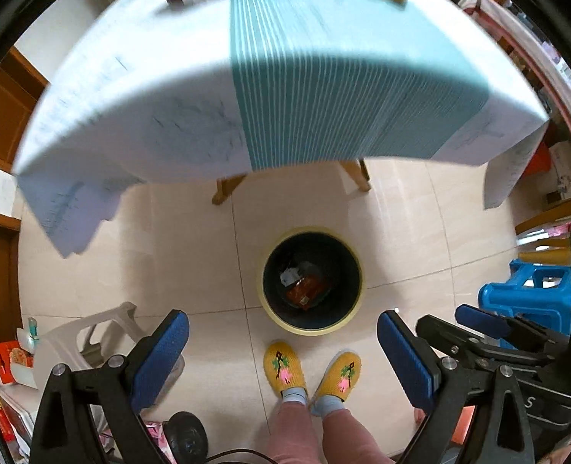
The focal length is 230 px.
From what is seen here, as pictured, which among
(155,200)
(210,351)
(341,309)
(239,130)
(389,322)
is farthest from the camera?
(155,200)

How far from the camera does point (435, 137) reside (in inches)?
7.91

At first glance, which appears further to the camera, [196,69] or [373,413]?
[373,413]

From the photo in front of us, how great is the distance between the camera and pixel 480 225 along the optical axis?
0.762m

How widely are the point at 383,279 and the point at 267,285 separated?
1.321ft

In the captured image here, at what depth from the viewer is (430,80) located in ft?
0.415

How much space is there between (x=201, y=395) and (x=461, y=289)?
41.44 inches

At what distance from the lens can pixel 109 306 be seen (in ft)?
2.275

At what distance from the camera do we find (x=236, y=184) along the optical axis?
0.611 meters

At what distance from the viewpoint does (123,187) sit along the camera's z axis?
23.1 centimetres

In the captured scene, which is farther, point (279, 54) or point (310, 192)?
point (310, 192)

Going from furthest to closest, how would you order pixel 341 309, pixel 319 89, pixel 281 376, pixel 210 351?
pixel 210 351 → pixel 281 376 → pixel 341 309 → pixel 319 89

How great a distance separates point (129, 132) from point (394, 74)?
19.4 centimetres

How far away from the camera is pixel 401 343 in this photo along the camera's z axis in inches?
3.17

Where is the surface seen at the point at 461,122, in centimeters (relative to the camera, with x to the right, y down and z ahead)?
(18.0, -11.6, 17.0)

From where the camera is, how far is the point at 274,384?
603 mm

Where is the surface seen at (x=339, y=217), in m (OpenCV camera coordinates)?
(0.177, -0.048, 0.756)

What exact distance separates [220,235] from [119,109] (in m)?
0.650

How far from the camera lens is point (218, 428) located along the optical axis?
61.1 cm

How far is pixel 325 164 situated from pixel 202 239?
492 millimetres

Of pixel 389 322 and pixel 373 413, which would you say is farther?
pixel 373 413

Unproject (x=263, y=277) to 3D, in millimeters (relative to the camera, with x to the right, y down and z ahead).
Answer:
(-47, 97, 497)

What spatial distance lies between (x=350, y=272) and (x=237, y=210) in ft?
1.368
